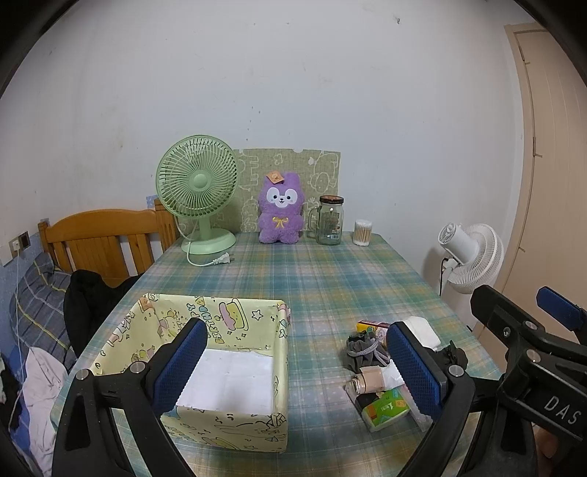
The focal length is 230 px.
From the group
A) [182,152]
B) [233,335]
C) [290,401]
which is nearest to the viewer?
[290,401]

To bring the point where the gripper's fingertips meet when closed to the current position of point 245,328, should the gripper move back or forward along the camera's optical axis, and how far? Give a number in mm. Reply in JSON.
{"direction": "forward", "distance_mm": 141}

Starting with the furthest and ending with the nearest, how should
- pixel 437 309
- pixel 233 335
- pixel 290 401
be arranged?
1. pixel 437 309
2. pixel 233 335
3. pixel 290 401

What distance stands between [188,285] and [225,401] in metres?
0.299

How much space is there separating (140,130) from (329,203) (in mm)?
706

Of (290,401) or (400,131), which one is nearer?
(290,401)

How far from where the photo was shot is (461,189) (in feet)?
2.438

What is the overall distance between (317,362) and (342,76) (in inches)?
31.12

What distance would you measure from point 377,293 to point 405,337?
0.376 m

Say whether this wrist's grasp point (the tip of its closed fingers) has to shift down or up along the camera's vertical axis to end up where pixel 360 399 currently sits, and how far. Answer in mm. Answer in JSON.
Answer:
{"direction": "down", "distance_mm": 129}

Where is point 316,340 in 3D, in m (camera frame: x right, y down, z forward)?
(0.032, 0.129, 0.332)

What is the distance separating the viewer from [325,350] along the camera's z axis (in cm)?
31.3

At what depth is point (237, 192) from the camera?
704 millimetres

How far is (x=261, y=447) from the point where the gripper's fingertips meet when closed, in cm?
15.1

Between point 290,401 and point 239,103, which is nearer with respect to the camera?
point 290,401

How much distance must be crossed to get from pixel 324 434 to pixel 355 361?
10.4 centimetres

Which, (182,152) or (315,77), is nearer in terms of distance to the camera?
(182,152)

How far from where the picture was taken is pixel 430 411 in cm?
5.6

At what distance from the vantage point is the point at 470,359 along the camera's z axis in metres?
0.262

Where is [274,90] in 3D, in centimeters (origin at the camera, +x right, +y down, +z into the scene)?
(-6.6, -52.1, 56.4)

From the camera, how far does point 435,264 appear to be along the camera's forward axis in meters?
0.886

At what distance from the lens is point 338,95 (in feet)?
1.913

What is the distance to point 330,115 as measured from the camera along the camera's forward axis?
61.4cm

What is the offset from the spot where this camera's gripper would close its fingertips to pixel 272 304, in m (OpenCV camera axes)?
(-0.028, 0.021, 0.133)

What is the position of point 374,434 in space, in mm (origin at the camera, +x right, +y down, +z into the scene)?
(89, 201, 186)

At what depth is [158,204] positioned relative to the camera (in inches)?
25.40

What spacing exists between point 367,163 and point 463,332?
59.2cm
